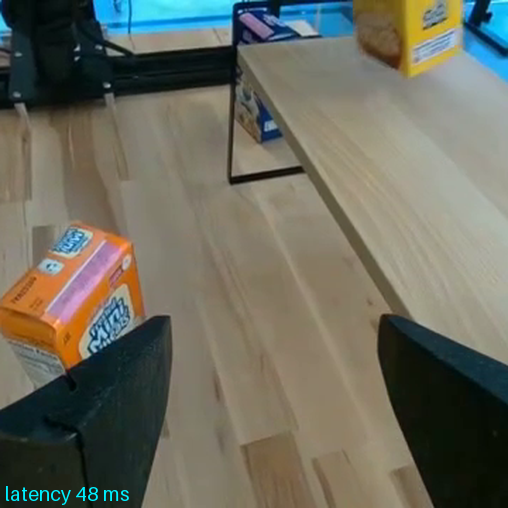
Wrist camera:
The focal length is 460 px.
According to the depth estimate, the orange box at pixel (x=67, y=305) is 9.2 in from the camera.
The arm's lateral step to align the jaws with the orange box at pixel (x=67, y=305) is 3.8 in to the left.
